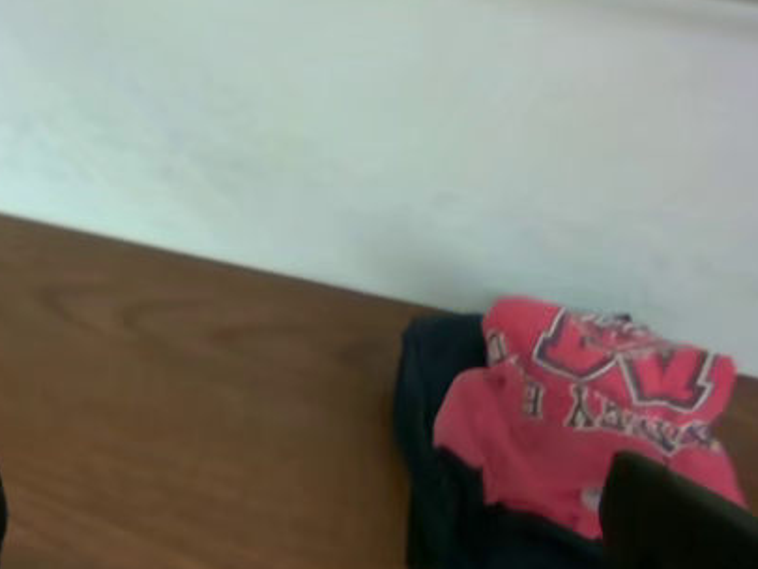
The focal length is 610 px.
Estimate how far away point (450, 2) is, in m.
0.458
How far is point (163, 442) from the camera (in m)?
0.561
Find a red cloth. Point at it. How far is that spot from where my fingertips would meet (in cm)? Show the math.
Where the fingertips would meet: pixel (296, 505), depth ≈ 9.5 cm
Red cloth: pixel (588, 390), depth ≈ 49.9 cm
Ahead = object depth - fingertip depth = 49.9 - 9.5 = 40.4 cm
Right of the fingertips ≈ 24.0 cm
Down from the fingertips ≈ 5.5 cm
Straight-line distance = √(ahead² + right² + down²) = √(40.4² + 24.0² + 5.5²) = 47.3 cm
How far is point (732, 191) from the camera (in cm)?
51.9
